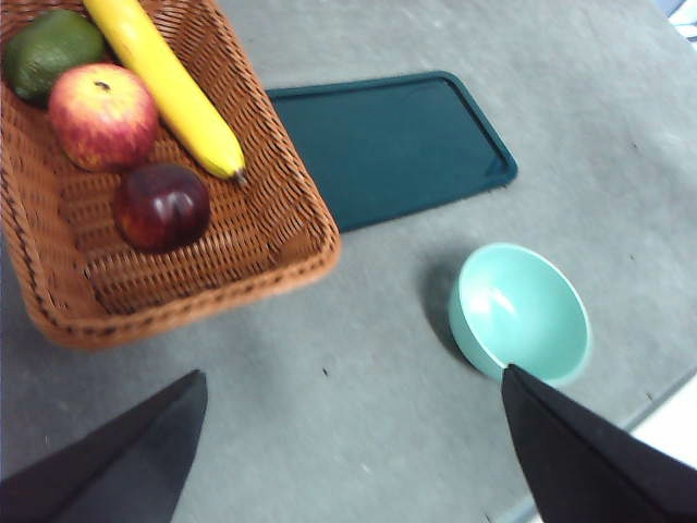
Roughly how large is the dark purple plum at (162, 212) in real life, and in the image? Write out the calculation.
Actual span ≈ 6.0 cm
Edges: (162, 163), (162, 253)
Apparent span = 253 - 163 = 90 px
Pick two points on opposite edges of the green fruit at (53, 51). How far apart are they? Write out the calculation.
Actual span ≈ 7.4 cm
Edges: (10, 86), (90, 23)
Apparent span = √((90 - 10)² + (86 - 23)²) = 102 px
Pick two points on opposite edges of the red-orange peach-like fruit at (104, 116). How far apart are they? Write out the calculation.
Actual span ≈ 6.8 cm
Edges: (57, 138), (151, 95)
Apparent span = √((151 - 57)² + (138 - 95)²) = 103 px
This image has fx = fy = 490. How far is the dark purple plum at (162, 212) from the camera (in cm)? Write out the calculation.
Depth = focal length · actual span / apparent span = 490 · 6.0 / 90 = 32.7 cm
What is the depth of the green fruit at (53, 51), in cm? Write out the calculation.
Depth = focal length · actual span / apparent span = 490 · 7.4 / 102 = 35.5 cm
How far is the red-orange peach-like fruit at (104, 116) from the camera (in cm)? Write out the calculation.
Depth = focal length · actual span / apparent span = 490 · 6.8 / 103 = 32.3 cm
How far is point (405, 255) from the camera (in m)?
0.45
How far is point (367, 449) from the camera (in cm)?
35.8
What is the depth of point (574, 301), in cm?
42.6
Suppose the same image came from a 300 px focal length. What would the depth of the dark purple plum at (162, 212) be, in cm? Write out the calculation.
Depth = focal length · actual span / apparent span = 300 · 6.0 / 90 = 20.0 cm
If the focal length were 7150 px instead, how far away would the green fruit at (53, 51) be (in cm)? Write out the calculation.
Depth = focal length · actual span / apparent span = 7150 · 7.4 / 102 = 518.7 cm
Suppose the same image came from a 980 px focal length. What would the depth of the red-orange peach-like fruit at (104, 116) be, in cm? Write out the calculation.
Depth = focal length · actual span / apparent span = 980 · 6.8 / 103 = 64.7 cm
